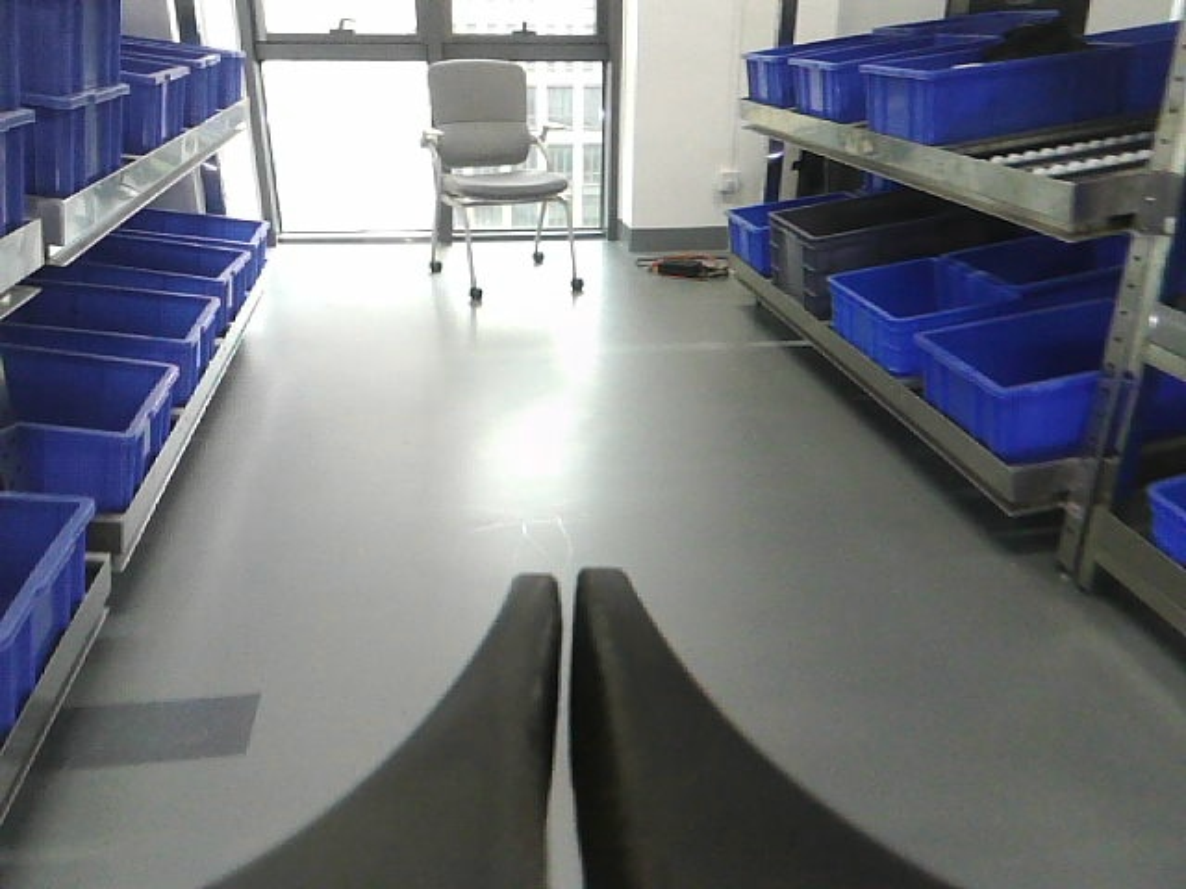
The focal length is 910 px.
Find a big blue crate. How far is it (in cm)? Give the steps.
Pixel: (76, 149)
Edges: (76, 96), (78, 190)
Apparent span = sqrt((78 - 76)^2 + (190 - 96)^2) = 94 px
Real span: about 15.6 cm
Distance from the camera = focal length * real span / apparent span = 910 * 15.6 / 94 = 151.0 cm
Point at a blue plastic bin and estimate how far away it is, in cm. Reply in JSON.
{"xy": [67, 37], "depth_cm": 140.4}
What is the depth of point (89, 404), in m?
1.87
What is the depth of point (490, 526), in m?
2.02
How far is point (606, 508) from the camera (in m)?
2.08
